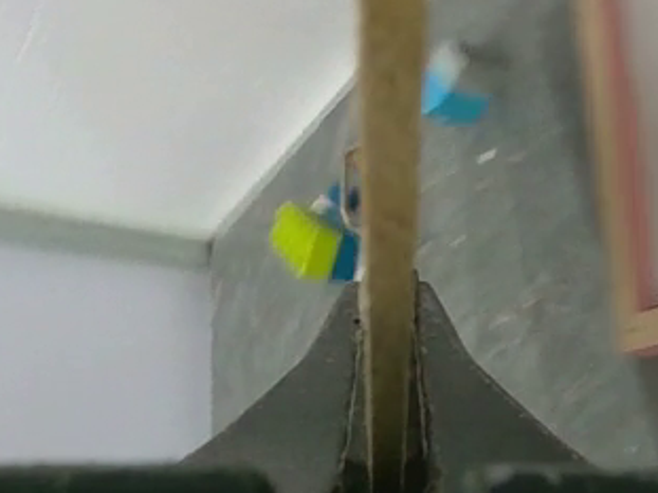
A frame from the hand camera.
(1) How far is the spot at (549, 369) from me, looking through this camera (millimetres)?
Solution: 464mm.
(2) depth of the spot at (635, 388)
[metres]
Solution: 0.407m.
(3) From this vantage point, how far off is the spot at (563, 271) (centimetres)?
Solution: 46.5cm.
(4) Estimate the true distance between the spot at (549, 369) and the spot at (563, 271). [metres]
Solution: 0.050m.
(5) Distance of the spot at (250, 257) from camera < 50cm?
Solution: No.
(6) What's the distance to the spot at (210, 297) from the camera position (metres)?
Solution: 1.017m.
